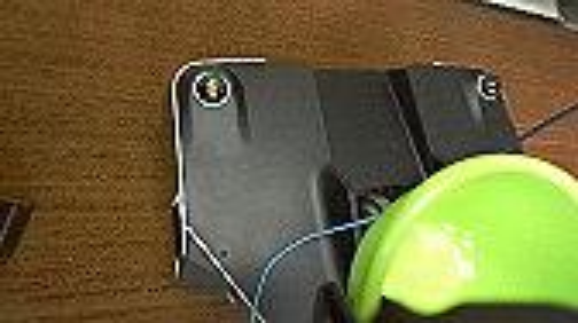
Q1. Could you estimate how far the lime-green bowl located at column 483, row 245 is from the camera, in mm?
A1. About 149 millimeters.

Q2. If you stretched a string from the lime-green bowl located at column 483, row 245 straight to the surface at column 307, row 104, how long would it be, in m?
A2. approx 0.388 meters

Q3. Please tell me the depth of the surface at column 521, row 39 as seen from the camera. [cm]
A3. 108.4 centimeters, roughly.

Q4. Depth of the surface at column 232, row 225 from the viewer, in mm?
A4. Its depth is about 422 millimeters.

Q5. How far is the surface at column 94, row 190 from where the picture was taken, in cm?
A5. Somewhere near 66.4 centimeters.

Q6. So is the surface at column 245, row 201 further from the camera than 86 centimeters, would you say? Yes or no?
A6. No.

